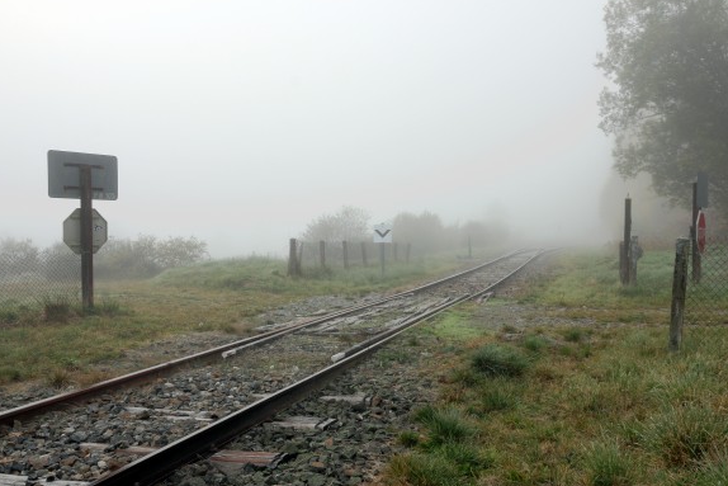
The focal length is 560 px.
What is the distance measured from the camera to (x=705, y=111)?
81.9 ft

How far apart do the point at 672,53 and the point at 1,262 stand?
90.7 feet

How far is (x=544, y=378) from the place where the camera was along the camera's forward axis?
20.6 feet

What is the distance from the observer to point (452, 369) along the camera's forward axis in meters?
6.80

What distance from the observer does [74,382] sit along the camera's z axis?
264 inches

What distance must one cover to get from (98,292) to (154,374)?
35.9ft

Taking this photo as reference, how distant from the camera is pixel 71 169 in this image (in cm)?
1198

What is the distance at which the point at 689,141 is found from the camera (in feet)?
85.3

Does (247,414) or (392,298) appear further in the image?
(392,298)

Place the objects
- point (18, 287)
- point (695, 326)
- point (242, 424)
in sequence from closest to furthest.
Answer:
point (242, 424) < point (695, 326) < point (18, 287)

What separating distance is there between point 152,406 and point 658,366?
17.5 feet

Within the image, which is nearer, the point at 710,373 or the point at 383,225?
the point at 710,373

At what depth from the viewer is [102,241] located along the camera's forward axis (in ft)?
39.9

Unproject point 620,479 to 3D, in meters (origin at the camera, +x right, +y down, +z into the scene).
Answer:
(1.65, 1.51, 3.51)

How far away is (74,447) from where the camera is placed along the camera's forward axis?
14.9 ft

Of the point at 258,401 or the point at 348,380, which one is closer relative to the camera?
the point at 258,401

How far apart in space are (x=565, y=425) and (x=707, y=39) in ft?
85.4

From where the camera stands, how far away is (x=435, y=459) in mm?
3919

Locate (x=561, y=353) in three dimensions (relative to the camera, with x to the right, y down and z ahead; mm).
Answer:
(2686, 1504, 7490)

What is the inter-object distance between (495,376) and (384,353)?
2041mm

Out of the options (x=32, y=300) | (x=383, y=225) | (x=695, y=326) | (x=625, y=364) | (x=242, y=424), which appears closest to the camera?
(x=242, y=424)

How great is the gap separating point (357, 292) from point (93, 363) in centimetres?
995

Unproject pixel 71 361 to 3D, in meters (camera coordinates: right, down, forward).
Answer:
(-4.00, 1.62, 7.63)
